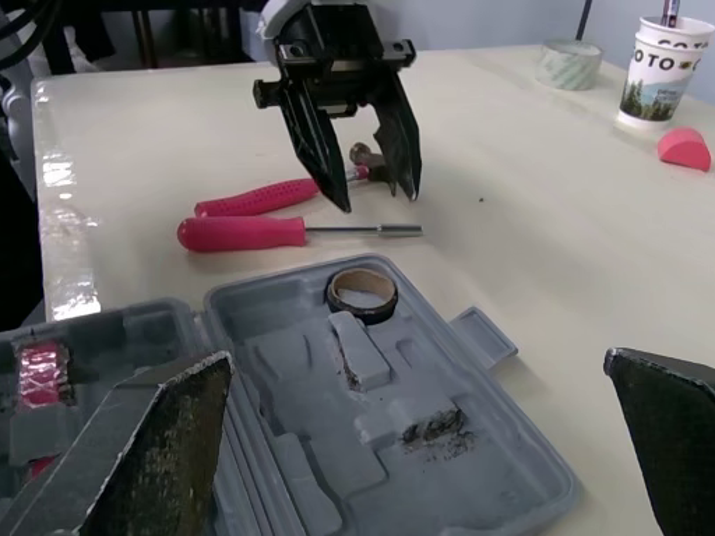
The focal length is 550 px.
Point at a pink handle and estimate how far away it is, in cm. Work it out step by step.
Pixel: (201, 233)
Opposite edges: (178, 234), (305, 234)
Apparent size = 305 - 178 = 127 px
Physical size ≈ 8.6 cm
Depth = focal length * physical size / apparent size = 550 * 8.6 / 127 = 37.2 cm
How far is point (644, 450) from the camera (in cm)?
9.0
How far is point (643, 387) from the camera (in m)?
0.089
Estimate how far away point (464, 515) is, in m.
0.233
